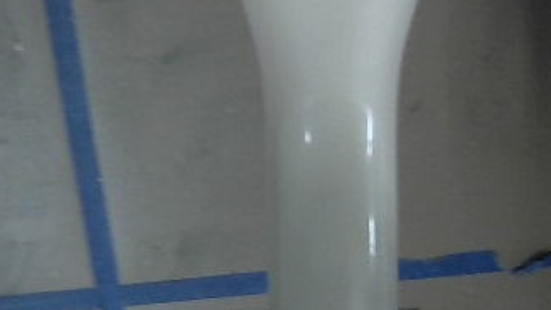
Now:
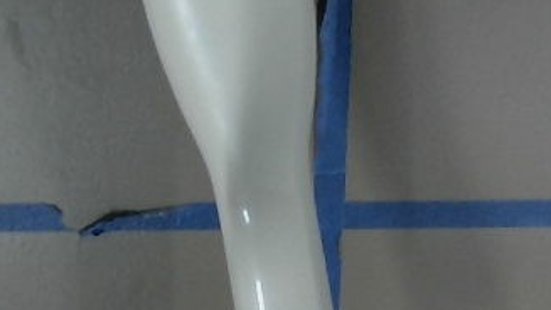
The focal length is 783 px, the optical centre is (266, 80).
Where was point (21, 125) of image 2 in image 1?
[469, 190]
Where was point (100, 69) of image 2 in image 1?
[534, 140]
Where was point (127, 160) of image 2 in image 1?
out of view
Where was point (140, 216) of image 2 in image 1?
out of view
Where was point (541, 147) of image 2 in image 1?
out of view
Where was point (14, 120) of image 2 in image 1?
[464, 187]
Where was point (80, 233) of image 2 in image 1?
[513, 271]
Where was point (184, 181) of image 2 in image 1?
out of view
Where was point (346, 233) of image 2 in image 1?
out of view
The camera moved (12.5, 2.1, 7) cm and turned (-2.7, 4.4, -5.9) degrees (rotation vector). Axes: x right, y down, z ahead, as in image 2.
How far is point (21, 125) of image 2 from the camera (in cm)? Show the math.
Match in image 1: (469, 190)
Lens distortion: small
Corrected for the turn = (469, 190) rotated by (2.7, -4.4, 5.9) degrees = (395, 168)
Parallax in x = 395 − 21 = 374 px
Pixels from centre = 395 − 266 = 129 px
Depth = (focal length × move right − pixels from centre × move ahead) ÷ parallax = (783 × 12.5 − 129 × 7) ÷ 374 = (9787.5 − 903) ÷ 374 = 8884.5 ÷ 374 = 23.8 cm
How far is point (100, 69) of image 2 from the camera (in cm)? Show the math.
Match in image 1: (534, 140)
Lens distortion: small
Corrected for the turn = (534, 140) rotated by (2.7, -4.4, 5.9) degrees = (462, 126)
Parallax in x = 462 − 100 = 362 px
Pixels from centre = 462 − 266 = 196 px
Depth = (focal length × move right − pixels from centre × move ahead) ÷ parallax = (783 × 12.5 − 196 × 7) ÷ 362 = (9787.5 − 1372) ÷ 362 = 8415.5 ÷ 362 = 23.2 cm
